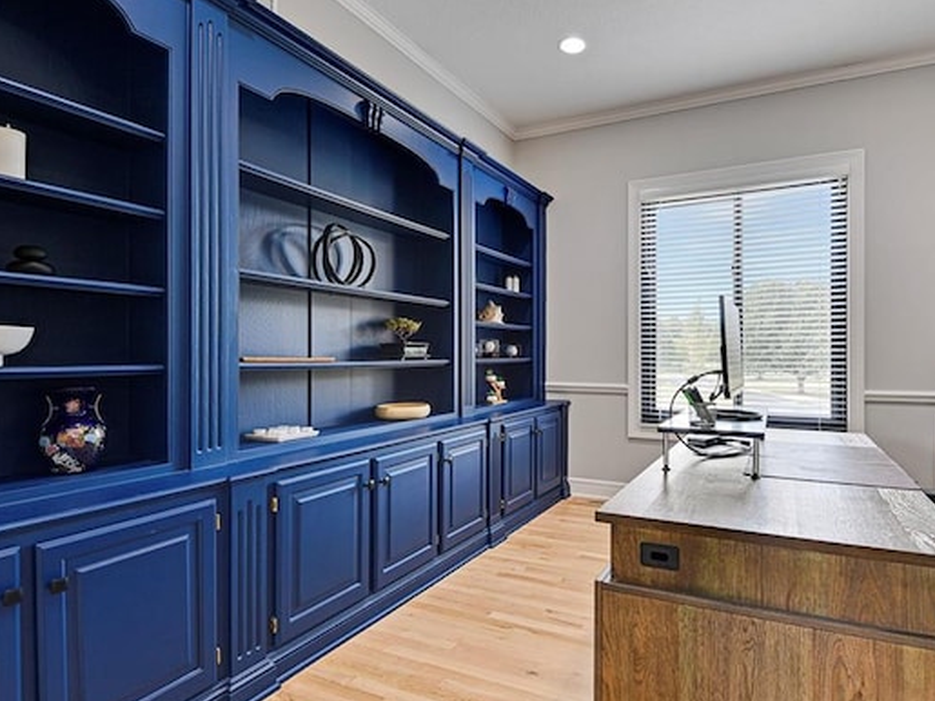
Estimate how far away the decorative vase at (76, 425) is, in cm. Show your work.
Endpoints: (73, 387), (73, 474)
Actual size ≈ 26.8 cm
Apparent size = 474 − 387 = 87 px
Focal length ≈ 540 px
Distance = focal length × actual size / apparent size = 540 × 26.8 / 87 = 166.3 cm
